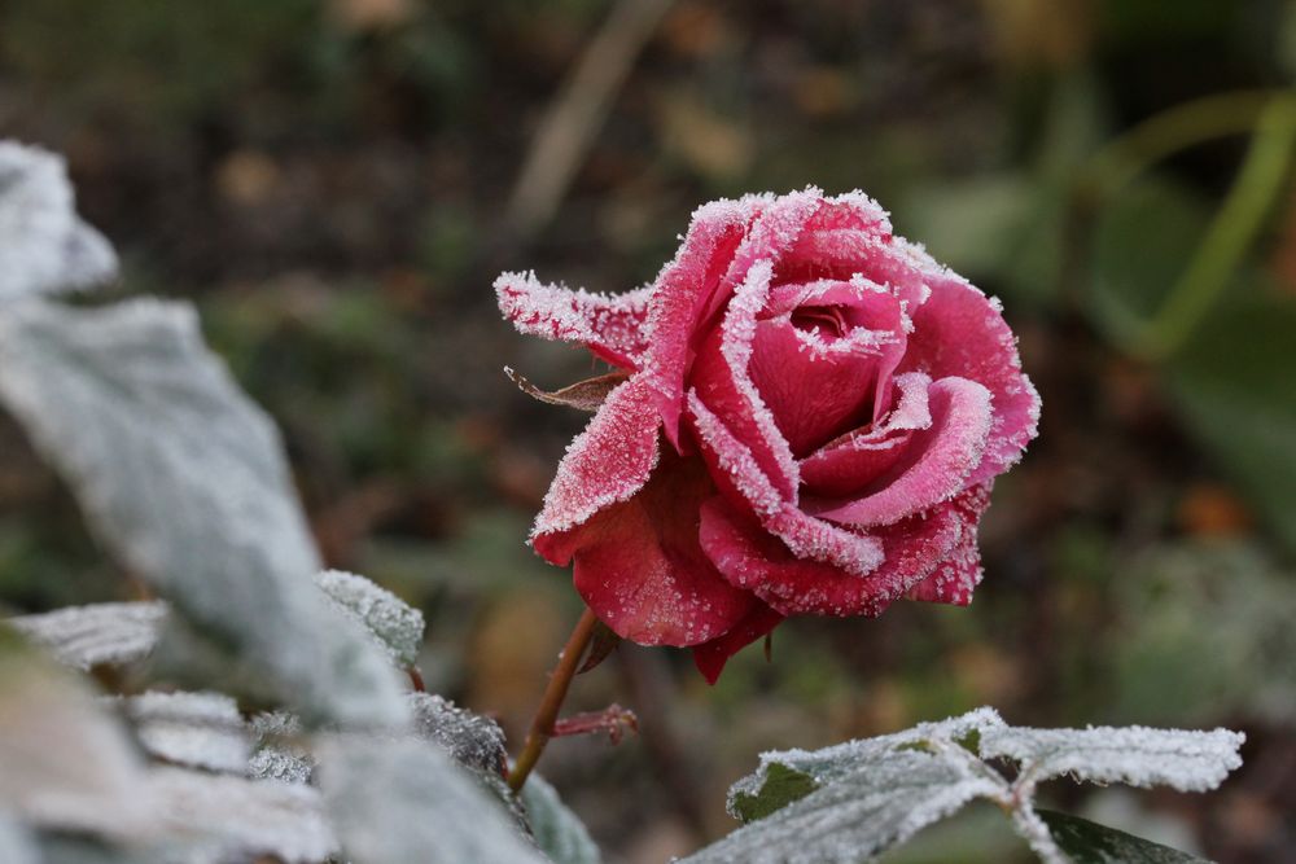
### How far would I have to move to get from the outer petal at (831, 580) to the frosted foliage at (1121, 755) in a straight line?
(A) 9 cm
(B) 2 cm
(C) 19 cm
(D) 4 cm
(D) 4 cm

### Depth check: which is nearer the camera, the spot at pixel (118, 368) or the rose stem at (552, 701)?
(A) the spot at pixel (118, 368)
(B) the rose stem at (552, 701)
(A) the spot at pixel (118, 368)

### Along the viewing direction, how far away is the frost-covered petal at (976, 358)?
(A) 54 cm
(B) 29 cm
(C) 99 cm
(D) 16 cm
(B) 29 cm

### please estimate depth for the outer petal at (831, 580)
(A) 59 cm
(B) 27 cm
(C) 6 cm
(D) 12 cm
(B) 27 cm

